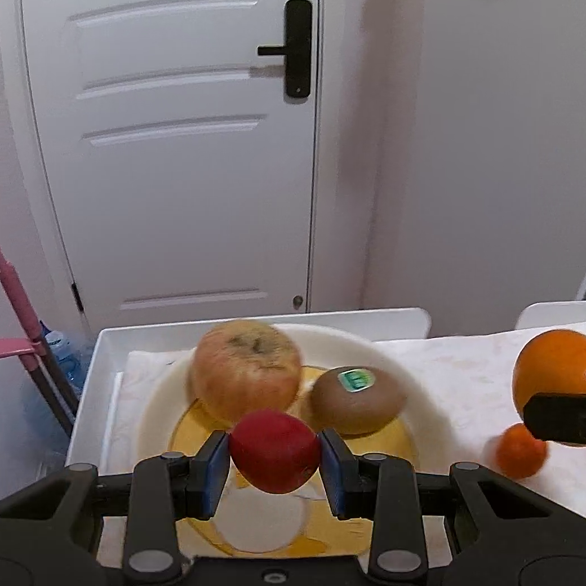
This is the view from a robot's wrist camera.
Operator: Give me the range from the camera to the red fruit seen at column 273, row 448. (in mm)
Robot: Close to 138 millimeters.
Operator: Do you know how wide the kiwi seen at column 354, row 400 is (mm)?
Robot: Just about 45 millimeters.
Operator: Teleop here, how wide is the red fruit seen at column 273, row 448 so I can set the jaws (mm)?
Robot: 32 millimeters wide.
